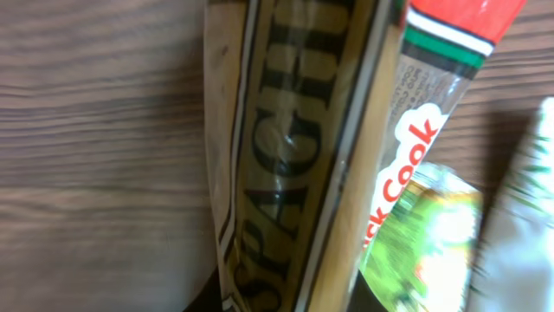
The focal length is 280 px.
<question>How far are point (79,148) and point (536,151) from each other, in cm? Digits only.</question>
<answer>25.6</answer>
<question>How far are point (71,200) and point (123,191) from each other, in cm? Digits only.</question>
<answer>2.8</answer>
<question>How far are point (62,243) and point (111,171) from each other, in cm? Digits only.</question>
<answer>5.0</answer>
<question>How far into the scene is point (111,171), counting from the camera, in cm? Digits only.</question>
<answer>15.5</answer>
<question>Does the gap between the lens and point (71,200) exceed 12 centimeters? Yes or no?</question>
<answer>Yes.</answer>
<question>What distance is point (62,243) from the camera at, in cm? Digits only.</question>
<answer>15.6</answer>
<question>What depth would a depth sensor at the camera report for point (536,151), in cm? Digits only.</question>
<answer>16.0</answer>
